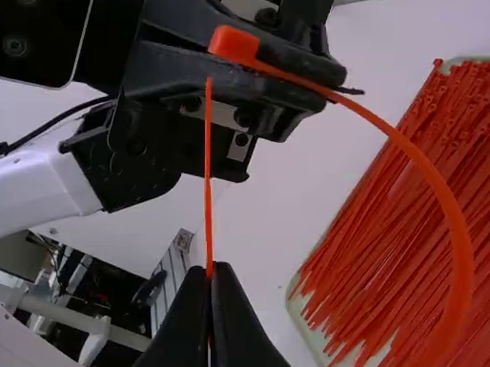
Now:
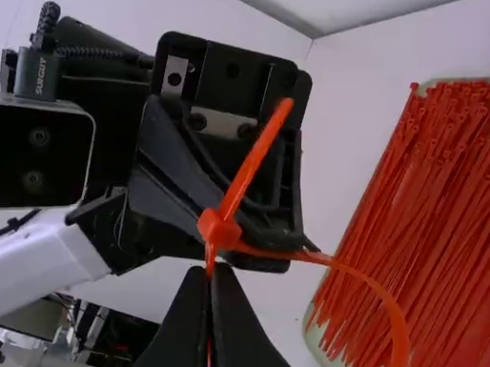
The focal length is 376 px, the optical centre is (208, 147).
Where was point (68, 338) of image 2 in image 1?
[50, 282]
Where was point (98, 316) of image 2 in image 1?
[81, 263]
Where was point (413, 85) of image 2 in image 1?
[436, 61]
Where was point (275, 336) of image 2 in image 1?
[256, 300]
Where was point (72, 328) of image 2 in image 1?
[55, 272]
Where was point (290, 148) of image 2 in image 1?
moved
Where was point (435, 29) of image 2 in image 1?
[469, 4]
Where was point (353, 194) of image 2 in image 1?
[355, 169]
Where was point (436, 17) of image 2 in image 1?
out of view
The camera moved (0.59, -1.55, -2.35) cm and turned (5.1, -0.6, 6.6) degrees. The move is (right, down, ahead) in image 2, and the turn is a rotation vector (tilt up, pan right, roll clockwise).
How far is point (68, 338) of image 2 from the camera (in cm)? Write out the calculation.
Same point in image 1: (50, 282)
Lens distortion: small
With the camera's turn undone = (50, 282) rotated by (-5.1, 0.6, -6.6) degrees = (68, 338)
Parallax in x = 68 - 68 = 0 px, too small to triangulate
Depth ≈ 180.7 cm
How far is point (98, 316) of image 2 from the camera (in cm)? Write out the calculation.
Same point in image 1: (81, 263)
Lens distortion: small
With the camera's turn undone = (81, 263) rotated by (-5.1, 0.6, -6.6) degrees = (98, 315)
Parallax in y = 315 - 316 = -1 px, too small to triangulate
Depth ≈ 174.6 cm
